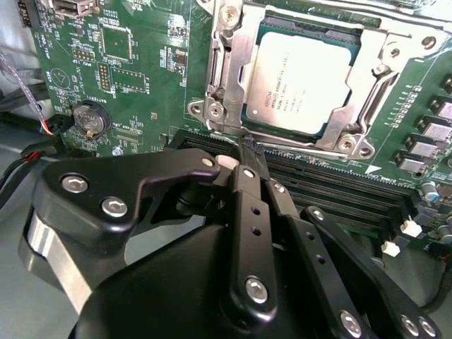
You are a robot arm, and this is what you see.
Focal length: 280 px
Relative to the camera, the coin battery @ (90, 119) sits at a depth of 171 millimetres.
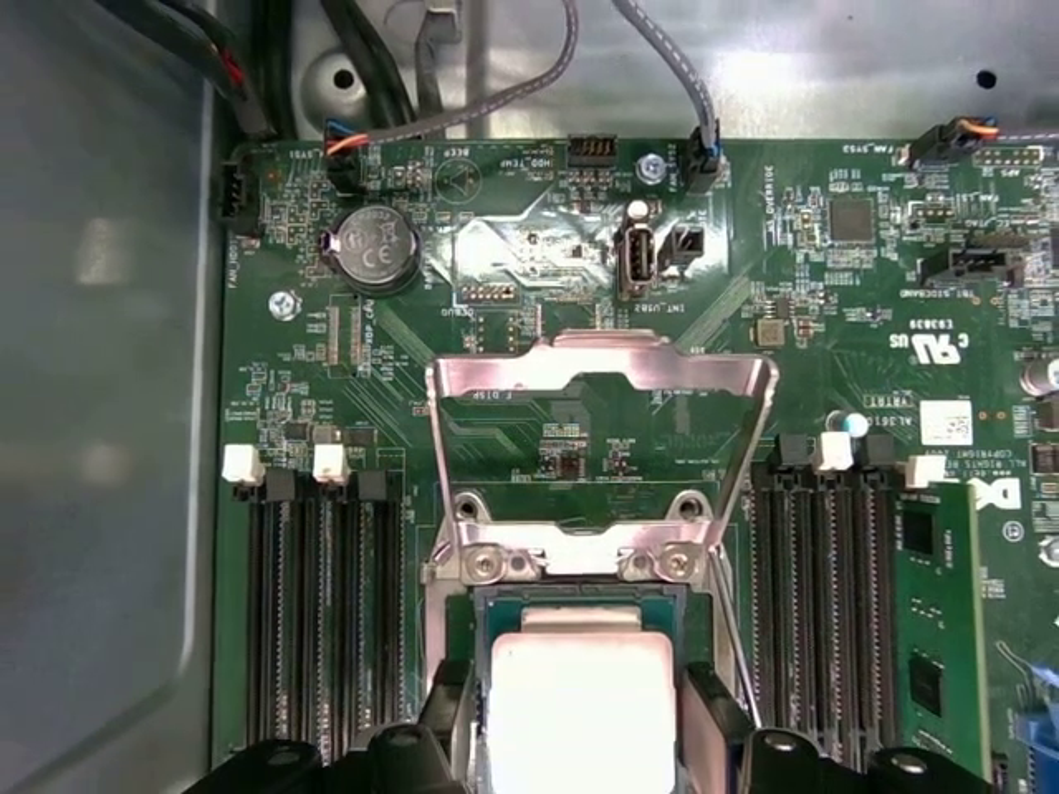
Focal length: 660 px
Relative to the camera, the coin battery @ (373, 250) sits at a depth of 164 millimetres.
